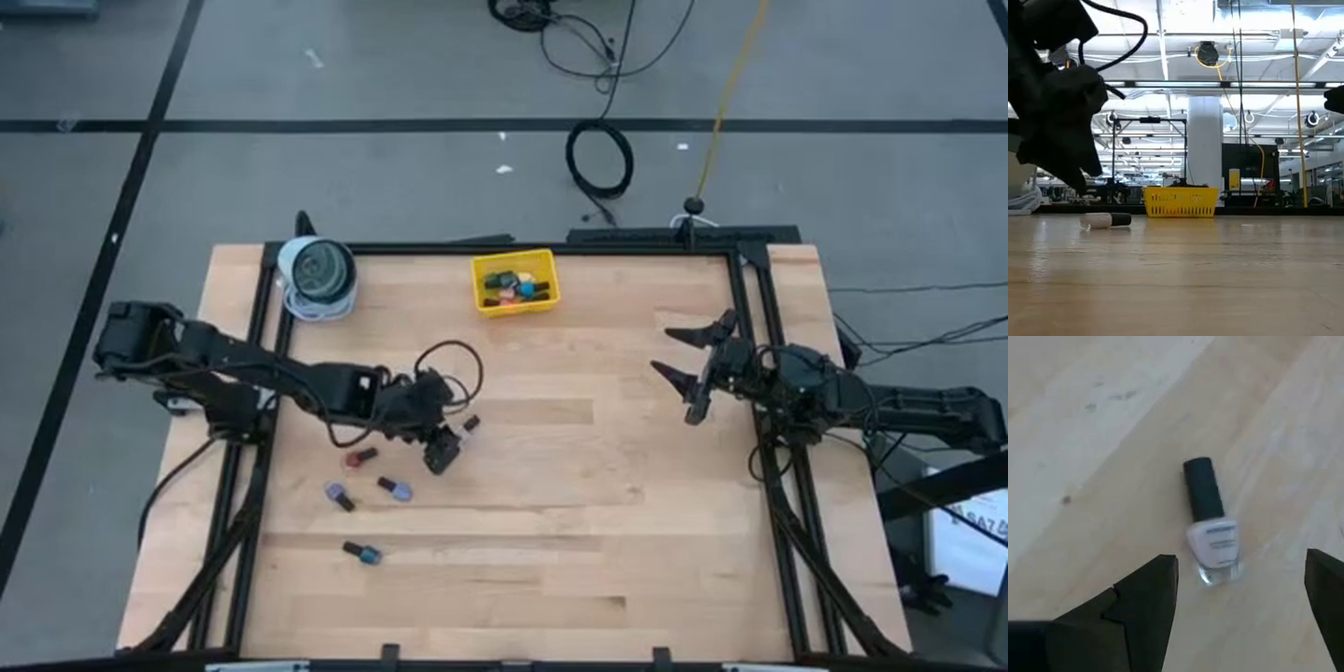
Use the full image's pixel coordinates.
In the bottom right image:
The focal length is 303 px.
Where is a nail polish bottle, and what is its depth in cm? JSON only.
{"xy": [1210, 526], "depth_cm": 14.8}
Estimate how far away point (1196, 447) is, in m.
0.165
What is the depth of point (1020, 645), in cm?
3.6
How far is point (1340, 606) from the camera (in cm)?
8.1
